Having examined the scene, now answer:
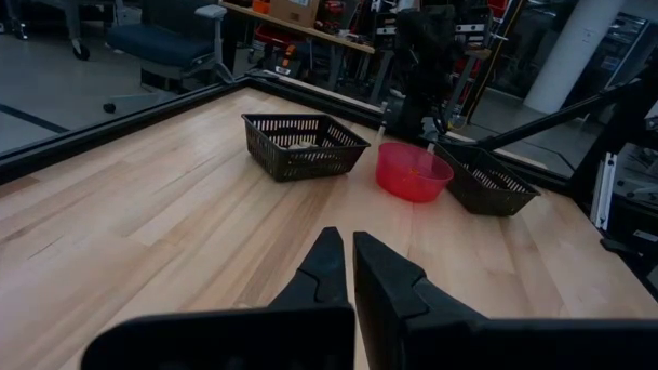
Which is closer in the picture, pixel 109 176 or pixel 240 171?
pixel 109 176

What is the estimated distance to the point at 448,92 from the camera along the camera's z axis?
26.98 inches

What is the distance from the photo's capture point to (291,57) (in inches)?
98.54

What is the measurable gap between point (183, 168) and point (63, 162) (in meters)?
0.118

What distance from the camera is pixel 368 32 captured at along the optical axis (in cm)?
255.7

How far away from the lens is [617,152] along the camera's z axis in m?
0.671

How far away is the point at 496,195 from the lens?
0.502m

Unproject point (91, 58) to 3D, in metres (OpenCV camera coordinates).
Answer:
(-1.747, -0.925, 2.586)

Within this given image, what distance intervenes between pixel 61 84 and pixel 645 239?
2.761m

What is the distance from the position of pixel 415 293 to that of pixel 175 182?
38.0 cm

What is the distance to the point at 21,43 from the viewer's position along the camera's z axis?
2.488m

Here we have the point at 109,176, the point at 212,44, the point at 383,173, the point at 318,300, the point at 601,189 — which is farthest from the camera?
the point at 212,44

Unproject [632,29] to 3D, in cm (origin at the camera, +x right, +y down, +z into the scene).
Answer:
(338.5, -172.8, 383.5)

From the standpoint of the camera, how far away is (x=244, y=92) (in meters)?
0.721

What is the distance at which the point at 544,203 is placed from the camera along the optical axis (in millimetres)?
637

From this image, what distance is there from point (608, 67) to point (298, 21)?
3.845 meters

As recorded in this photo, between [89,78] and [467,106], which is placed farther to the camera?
[467,106]

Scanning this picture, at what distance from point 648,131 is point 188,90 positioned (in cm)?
200.2

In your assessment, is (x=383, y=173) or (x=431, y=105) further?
(x=431, y=105)

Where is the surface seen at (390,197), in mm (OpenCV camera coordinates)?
(88, 18, 499)

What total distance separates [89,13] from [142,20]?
1.524m

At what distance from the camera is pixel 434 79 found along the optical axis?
2.146ft

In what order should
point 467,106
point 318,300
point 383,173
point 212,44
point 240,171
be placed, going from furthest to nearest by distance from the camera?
point 467,106, point 212,44, point 383,173, point 240,171, point 318,300
